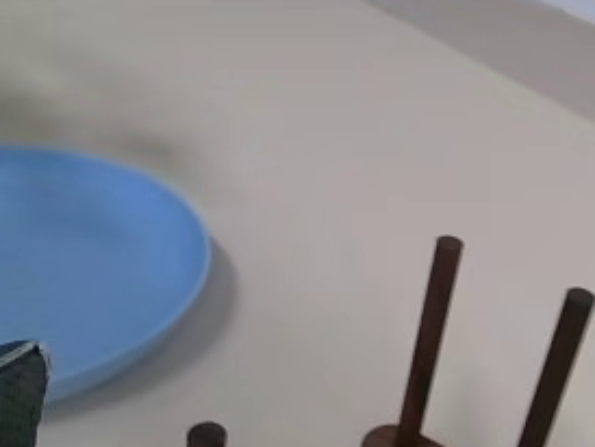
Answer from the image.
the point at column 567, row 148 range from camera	56.8 cm.
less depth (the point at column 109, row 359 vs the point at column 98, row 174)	The point at column 109, row 359.
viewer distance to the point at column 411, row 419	26.7 cm.
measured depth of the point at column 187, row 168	47.8 cm.
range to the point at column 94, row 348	31.3 cm.
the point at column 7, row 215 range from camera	39.6 cm.
